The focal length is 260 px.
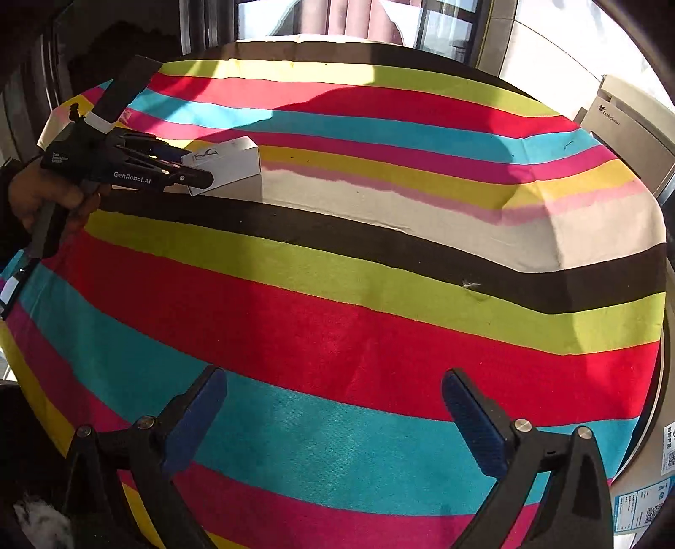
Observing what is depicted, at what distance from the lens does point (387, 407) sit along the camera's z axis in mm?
142

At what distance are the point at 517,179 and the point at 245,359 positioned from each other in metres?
0.35

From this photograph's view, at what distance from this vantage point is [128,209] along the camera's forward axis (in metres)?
0.22

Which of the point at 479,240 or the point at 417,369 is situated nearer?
the point at 417,369

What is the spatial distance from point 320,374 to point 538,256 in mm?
243

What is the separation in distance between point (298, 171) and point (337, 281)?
0.16 metres

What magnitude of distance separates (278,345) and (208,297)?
2.54 inches

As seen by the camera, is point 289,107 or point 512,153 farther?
point 289,107

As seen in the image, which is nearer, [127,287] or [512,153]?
[127,287]

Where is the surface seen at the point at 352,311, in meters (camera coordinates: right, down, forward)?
(0.013, 0.014, 0.176)

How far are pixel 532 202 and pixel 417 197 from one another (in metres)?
0.14

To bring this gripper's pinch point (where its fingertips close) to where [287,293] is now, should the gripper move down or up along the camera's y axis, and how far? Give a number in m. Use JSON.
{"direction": "up", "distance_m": 0.034}

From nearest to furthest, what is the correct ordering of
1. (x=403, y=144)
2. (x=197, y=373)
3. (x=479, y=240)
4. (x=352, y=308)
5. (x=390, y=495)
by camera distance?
1. (x=390, y=495)
2. (x=197, y=373)
3. (x=352, y=308)
4. (x=479, y=240)
5. (x=403, y=144)

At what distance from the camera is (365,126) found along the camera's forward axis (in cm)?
32.5

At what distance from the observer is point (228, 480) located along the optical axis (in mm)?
109

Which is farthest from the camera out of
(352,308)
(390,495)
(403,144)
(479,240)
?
(403,144)

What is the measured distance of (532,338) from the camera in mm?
172

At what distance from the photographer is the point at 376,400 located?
144 millimetres

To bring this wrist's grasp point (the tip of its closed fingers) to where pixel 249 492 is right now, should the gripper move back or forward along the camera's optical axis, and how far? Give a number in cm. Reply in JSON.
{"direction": "back", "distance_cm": 2.2}

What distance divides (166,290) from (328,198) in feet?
0.56

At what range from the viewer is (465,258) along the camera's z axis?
0.702 feet

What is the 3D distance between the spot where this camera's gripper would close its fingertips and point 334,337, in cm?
3.6

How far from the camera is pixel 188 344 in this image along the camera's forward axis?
0.15m

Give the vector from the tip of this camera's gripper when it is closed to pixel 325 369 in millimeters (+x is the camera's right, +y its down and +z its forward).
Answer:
(-6, 12, 23)

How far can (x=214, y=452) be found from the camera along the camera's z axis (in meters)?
0.12

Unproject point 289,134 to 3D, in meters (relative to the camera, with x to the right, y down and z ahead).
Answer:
(-0.064, -0.228, 0.328)

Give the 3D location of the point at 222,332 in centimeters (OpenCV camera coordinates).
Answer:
(-7.3, 2.8, 15.9)
